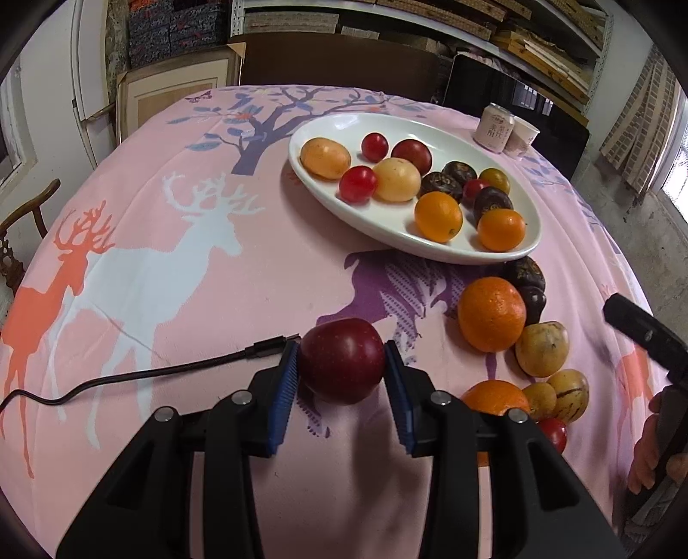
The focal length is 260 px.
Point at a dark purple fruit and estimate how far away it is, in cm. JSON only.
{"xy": [525, 273], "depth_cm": 17.1}
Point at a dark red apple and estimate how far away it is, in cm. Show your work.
Position in the image: (342, 360)
Endpoints: (299, 361), (385, 361)
Span in the image = 385 - 299 = 86 px
Actual span ~ 3.6 cm
Depth = focal length * actual span / span in the image = 260 * 3.6 / 86 = 10.9 cm
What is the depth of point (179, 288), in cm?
14.3
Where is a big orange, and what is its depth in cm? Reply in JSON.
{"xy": [491, 314], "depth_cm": 12.8}
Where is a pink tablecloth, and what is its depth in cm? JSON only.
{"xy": [215, 279], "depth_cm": 15.3}
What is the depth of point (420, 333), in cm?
15.4
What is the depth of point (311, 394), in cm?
12.4
